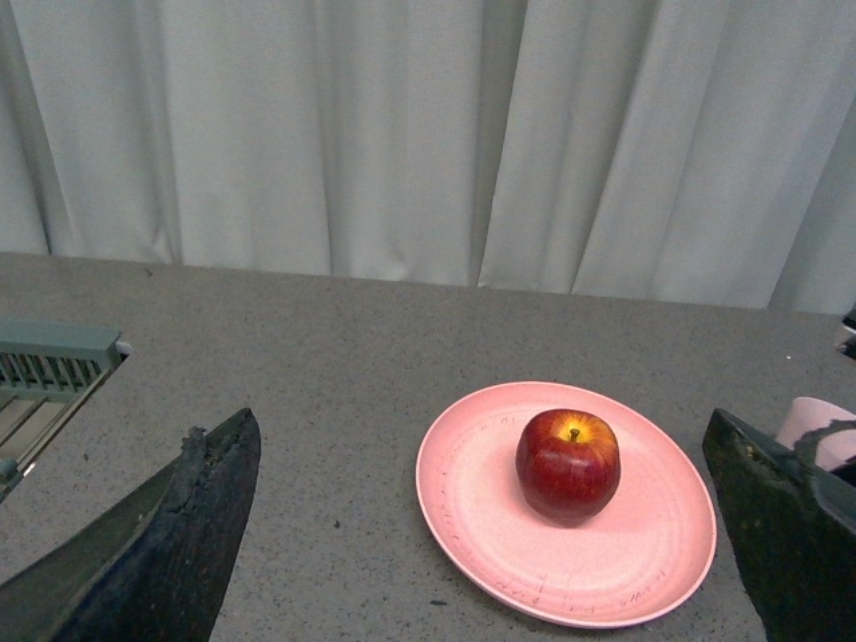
- gripper-frame vertical shift to the apple @ x=569, y=462: 7.8 inches down
- the plate @ x=613, y=571 z distance from camera: 14.9 inches
- axial distance tip to the apple @ x=569, y=462: 7.7 inches
